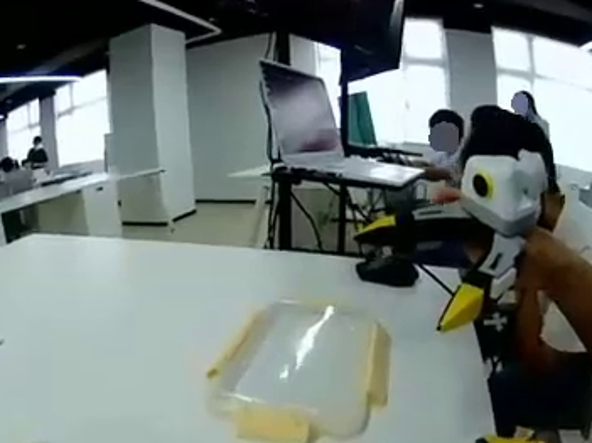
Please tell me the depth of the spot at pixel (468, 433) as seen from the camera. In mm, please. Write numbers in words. Two hundred twenty-six millimetres.
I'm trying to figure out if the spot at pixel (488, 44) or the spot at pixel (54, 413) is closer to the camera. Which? The spot at pixel (54, 413).
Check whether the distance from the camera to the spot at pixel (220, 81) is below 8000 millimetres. Yep.
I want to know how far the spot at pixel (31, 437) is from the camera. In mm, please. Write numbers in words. Two hundred millimetres.
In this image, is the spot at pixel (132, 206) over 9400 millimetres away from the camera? Nope.
